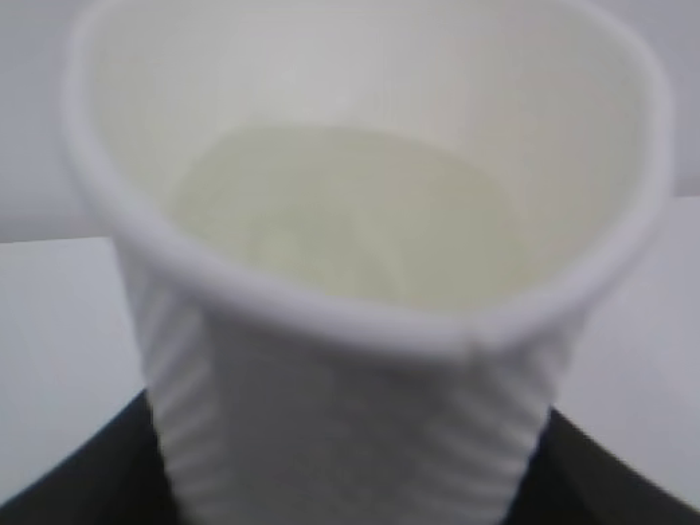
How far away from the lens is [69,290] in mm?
290

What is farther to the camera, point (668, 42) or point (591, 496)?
point (668, 42)

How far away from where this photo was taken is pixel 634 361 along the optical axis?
26.3 centimetres

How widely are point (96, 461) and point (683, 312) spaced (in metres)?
0.264

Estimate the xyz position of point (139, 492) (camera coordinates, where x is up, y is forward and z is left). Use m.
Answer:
(-0.032, 0.091, 0.029)

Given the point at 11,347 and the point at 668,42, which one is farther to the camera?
the point at 668,42

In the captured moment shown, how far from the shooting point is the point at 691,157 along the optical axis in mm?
376

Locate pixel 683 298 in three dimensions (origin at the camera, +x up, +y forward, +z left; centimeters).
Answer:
(-1.6, 29.4, -14.4)

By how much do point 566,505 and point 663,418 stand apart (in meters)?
0.179

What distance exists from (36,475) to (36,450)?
1.1 cm

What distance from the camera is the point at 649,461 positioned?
0.743ft

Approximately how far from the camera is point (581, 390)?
9.87 inches

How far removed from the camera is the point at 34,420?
0.763 feet

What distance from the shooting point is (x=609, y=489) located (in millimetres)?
83

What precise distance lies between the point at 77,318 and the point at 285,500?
226mm

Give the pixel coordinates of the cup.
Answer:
(367,288)

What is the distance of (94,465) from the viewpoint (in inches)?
3.45
